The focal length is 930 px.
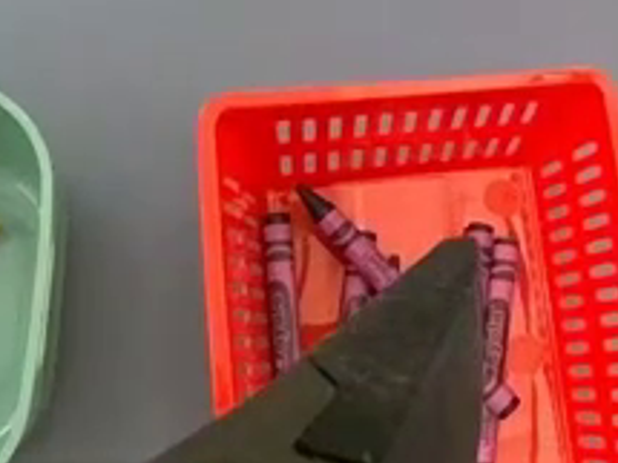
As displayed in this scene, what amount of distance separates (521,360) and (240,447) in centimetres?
24.0

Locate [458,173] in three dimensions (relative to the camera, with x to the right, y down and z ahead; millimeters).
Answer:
(49, -18, 300)

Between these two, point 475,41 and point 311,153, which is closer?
point 311,153

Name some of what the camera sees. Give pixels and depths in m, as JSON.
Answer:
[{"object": "red tray", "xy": [579, 196], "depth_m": 0.271}]

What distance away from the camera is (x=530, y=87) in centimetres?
24.8

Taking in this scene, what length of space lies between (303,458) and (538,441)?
243 millimetres

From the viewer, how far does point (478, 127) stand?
0.27 meters

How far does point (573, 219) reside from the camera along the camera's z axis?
27.6 centimetres

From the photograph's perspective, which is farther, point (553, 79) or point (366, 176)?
point (366, 176)

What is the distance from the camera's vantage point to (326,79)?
12.07 inches

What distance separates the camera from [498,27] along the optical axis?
31.0 cm

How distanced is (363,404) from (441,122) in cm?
20.5

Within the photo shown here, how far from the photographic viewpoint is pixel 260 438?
65 millimetres

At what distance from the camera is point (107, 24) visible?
1.011 feet

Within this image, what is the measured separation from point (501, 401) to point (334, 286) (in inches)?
2.42

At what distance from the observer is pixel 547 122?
0.885 ft

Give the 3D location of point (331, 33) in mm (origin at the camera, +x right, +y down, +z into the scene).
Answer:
(8, -65, 309)

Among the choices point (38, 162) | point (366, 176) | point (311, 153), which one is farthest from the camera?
point (366, 176)
